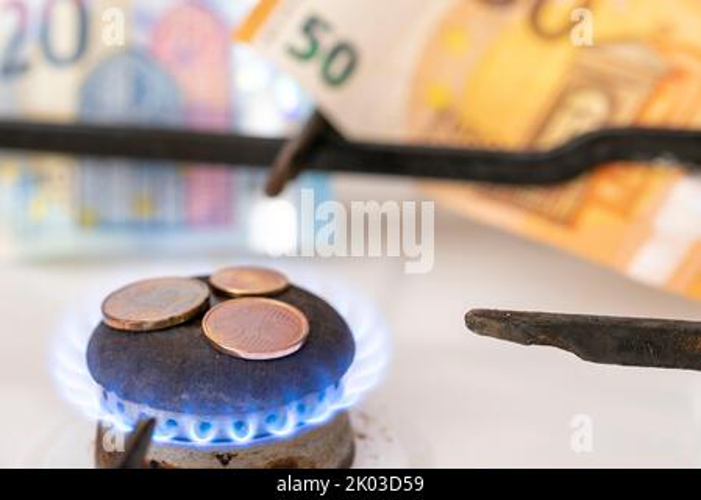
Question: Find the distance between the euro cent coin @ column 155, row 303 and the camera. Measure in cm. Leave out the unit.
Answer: 25.7

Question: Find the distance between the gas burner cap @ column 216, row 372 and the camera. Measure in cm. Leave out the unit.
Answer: 23.9

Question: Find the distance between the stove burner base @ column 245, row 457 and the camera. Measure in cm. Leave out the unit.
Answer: 24.6

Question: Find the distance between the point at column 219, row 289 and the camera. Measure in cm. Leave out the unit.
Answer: 27.0

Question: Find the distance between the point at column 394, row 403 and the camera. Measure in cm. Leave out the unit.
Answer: 28.6

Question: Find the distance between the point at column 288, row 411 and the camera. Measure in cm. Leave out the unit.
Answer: 24.4

